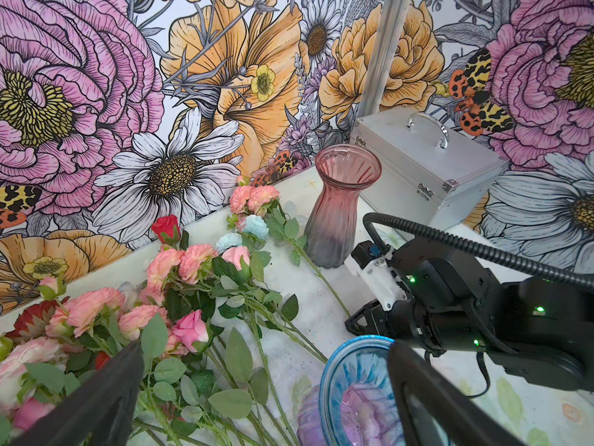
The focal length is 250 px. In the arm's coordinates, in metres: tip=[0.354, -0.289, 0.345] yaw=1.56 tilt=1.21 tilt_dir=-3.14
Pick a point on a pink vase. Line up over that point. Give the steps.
Pink vase: pixel (340, 209)
Going straight down, the gripper lands at: (273, 432)
Gap right in the picture ≈ 0.113 m
Gap up in the picture ≈ 0.258 m
Picture right, in the arm's axes = (cos(yaw), sin(yaw)) = (cos(1.56), sin(1.56)) = (0.011, 1.000)
Picture up, in the arm's axes = (-sin(yaw), cos(yaw)) = (-1.000, 0.011)
Move = gap right × picture right + gap up × picture up = 0.113 × (0.011, 1.000) + 0.258 × (-1.000, 0.011) = (-0.257, 0.116) m
Target = tip + move = (0.354, -0.289) + (-0.257, 0.116) = (0.097, -0.173) m
Length of the move = √((-0.257)² + 0.116²) = 0.282 m
Lined up to begin with (within 0.02 m)? 0.282 ≥ 0.02, so no
